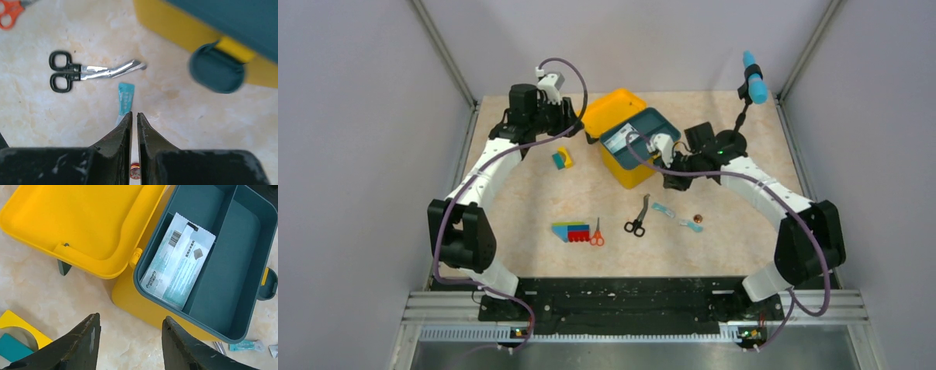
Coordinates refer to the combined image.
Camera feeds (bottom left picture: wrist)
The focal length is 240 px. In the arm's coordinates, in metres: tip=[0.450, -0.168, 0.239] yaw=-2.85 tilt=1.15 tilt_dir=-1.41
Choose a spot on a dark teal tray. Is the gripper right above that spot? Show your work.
Dark teal tray: at (222, 240)
Going straight down, the gripper lands at: (86, 340)
Offset right in the image ≈ 0.167 m
Offset up in the image ≈ 0.132 m
Image right, in the arm's axes = (cos(yaw), sin(yaw)) = (cos(-2.85), sin(-2.85)) = (-0.958, -0.287)
Image up, in the arm's axes = (-sin(yaw), cos(yaw)) = (0.287, -0.958)
Move = offset right * image right + offset up * image up = 0.167 * (-0.958, -0.287) + 0.132 * (0.287, -0.958) = (-0.122, -0.174) m
New position = tip + move = (0.450, -0.168) + (-0.122, -0.174) = (0.328, -0.342) m
Length of the move = sqrt((-0.122)^2 + (-0.174)^2) = 0.213 m
Lined up (within 0.02 m)? 0.213 >= 0.02, so no
